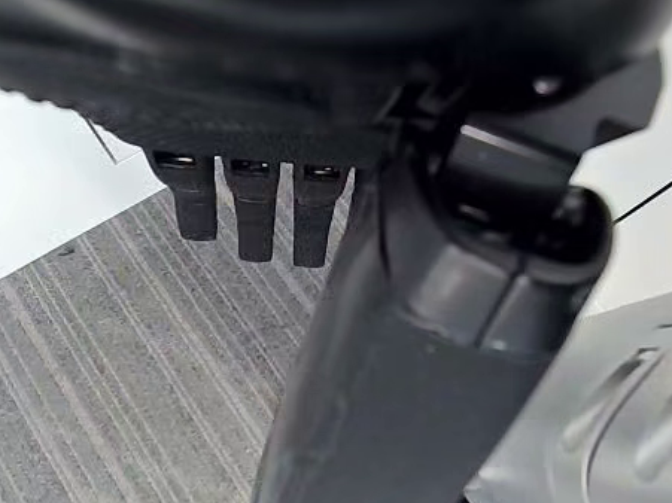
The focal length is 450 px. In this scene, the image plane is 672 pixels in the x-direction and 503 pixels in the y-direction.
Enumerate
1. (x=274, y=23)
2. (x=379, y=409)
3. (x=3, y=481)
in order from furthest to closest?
(x=3, y=481), (x=379, y=409), (x=274, y=23)

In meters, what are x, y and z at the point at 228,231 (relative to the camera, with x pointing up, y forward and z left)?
(0.031, 0.718, 0.172)

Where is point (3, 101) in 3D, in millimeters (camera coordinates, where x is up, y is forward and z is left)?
(151, 459, 336)

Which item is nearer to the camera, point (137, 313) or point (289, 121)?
point (289, 121)

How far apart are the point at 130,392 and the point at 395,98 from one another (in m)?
0.690

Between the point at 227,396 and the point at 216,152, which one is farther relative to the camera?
the point at 227,396

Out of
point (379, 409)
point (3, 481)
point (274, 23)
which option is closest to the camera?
point (274, 23)

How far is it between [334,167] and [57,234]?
0.721m

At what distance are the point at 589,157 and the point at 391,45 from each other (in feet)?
1.869

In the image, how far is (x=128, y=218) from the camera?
0.719 metres

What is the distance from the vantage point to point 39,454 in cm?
60.5

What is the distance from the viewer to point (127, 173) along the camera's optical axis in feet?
2.166

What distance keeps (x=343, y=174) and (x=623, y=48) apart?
52 millimetres

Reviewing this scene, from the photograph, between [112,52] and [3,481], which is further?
[3,481]

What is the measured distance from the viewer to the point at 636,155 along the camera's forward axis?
481 millimetres

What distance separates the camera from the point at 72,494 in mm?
590

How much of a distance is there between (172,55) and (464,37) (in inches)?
1.31

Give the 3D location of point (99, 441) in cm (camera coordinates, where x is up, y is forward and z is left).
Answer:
(-26.4, 61.4, 33.0)

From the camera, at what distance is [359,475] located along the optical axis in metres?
0.090

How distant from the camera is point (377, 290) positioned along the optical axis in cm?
6.1

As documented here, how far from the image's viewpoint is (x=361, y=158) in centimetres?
7.5

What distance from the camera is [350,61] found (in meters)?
0.054

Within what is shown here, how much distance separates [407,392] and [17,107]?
560 mm
